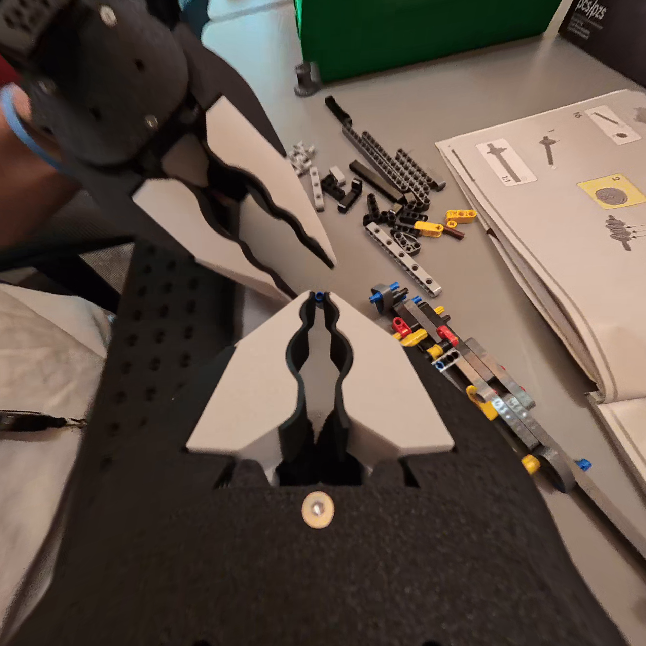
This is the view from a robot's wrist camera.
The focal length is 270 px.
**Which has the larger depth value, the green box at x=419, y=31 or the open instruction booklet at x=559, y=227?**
green box

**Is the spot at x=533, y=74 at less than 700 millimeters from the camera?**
yes

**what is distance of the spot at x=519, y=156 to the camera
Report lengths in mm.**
251

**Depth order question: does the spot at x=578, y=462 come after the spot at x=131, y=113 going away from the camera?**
yes

